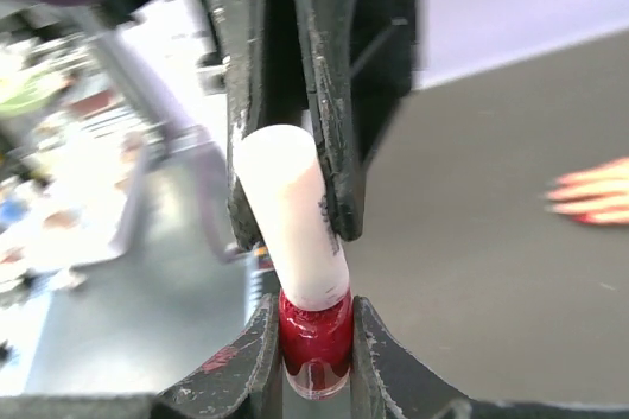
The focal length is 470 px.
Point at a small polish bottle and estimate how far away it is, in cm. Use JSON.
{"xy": [278, 169], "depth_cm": 8.2}
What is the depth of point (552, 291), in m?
0.509
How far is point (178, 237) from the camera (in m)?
0.722
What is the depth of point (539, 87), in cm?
68.4
